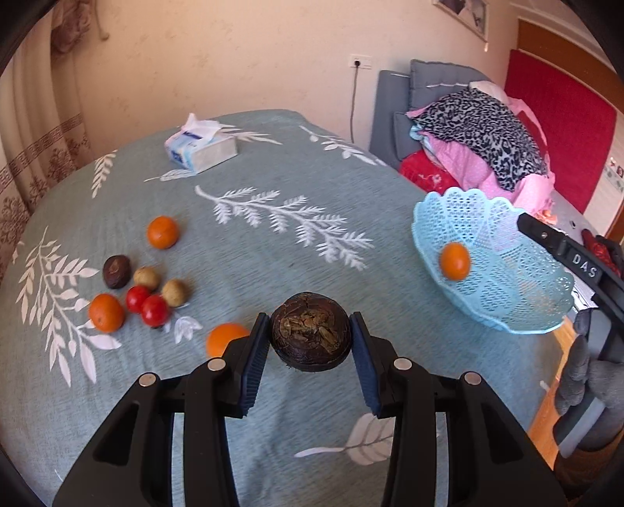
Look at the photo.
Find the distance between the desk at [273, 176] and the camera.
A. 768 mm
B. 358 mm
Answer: B
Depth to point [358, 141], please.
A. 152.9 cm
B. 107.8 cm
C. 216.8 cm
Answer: A
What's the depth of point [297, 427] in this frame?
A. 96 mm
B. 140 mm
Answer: B
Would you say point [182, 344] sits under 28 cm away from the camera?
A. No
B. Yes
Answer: B
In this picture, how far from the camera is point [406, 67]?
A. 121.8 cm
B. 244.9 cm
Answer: A
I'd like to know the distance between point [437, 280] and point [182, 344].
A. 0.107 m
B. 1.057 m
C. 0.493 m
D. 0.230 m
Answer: D
